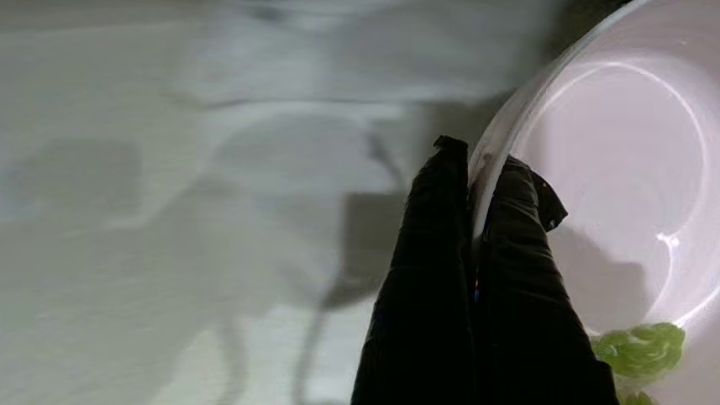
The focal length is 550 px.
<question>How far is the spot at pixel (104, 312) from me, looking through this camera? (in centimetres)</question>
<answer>36.7 centimetres</answer>
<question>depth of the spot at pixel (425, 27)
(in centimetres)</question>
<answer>41.4 centimetres</answer>
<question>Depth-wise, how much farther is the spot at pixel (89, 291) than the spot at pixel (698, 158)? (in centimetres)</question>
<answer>20.5 centimetres</answer>
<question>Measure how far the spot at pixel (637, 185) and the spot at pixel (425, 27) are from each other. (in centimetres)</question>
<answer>28.1 centimetres</answer>
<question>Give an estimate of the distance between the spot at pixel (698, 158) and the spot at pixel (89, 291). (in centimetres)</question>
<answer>35.2 centimetres</answer>
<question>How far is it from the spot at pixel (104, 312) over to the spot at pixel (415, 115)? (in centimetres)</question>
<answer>24.4 centimetres</answer>
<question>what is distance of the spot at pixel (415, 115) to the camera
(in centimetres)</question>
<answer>40.4 centimetres</answer>
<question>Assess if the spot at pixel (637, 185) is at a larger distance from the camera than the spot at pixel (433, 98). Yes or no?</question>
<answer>no</answer>
